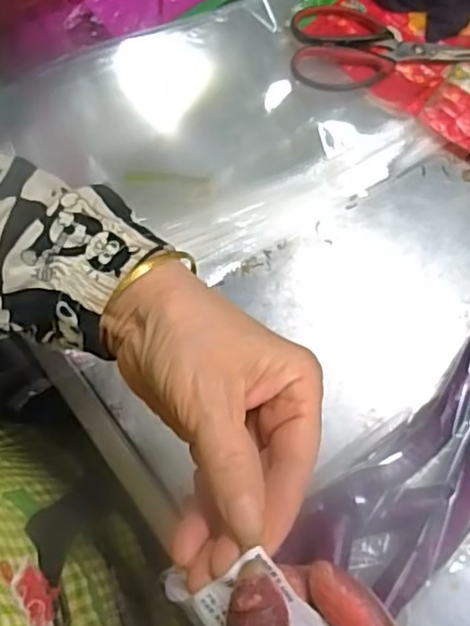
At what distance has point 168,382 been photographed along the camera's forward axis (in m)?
0.273

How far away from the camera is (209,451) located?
10.42 inches

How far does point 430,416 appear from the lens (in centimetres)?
42.9

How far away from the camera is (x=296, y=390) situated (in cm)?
28.4

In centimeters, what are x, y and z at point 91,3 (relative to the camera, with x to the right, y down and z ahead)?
(-16.6, -36.9, 72.0)

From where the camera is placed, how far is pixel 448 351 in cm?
49.0

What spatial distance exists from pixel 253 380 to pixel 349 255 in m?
0.269

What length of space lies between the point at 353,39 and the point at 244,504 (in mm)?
438

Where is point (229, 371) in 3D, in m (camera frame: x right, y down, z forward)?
(-0.001, 0.023, 0.272)

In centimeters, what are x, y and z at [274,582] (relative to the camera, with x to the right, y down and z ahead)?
(1.8, 10.4, 26.1)

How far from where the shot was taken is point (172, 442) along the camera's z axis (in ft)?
1.666

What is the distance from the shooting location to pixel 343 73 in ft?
1.767

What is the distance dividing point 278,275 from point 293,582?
0.962ft

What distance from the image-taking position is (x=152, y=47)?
22.25 inches

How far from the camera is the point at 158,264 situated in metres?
0.303

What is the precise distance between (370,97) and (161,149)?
7.54 inches
